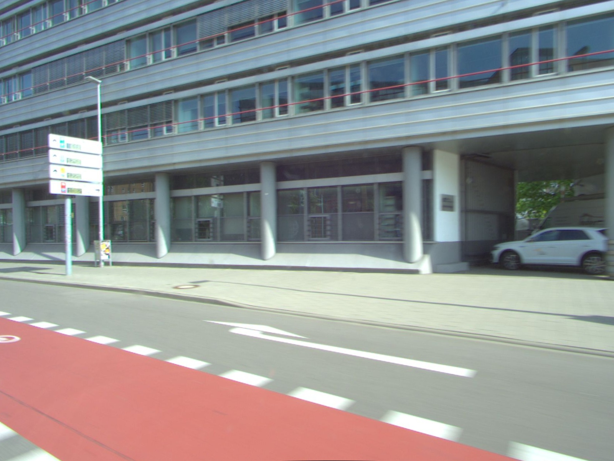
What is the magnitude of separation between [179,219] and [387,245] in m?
10.7

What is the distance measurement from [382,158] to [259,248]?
633 cm

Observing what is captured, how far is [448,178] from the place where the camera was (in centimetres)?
1395

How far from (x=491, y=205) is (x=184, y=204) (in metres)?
14.5

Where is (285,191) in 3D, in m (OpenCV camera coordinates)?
(-0.95, -1.65, 16.87)

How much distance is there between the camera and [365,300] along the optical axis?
879 centimetres

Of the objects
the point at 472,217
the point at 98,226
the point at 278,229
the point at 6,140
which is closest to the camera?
the point at 472,217

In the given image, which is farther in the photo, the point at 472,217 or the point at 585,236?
the point at 472,217

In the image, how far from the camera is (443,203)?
13.8 m

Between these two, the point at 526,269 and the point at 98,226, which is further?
the point at 98,226

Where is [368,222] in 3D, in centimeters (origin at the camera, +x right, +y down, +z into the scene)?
(241, -29, 1450)

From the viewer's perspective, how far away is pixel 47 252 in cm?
2268

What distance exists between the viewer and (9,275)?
16.0 meters

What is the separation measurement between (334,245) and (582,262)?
8.54 metres

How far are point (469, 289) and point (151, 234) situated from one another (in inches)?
623

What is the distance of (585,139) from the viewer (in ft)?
38.8

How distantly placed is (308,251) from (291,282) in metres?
3.66

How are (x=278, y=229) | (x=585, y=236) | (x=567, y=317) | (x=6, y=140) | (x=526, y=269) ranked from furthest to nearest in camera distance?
(x=6, y=140) → (x=278, y=229) → (x=526, y=269) → (x=585, y=236) → (x=567, y=317)

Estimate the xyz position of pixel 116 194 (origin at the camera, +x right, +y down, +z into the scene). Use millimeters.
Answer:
(-10189, -1855, 20883)

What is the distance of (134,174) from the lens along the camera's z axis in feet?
62.3

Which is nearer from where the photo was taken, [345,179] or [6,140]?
[345,179]

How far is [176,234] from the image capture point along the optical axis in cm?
1904

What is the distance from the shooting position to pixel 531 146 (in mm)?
12808
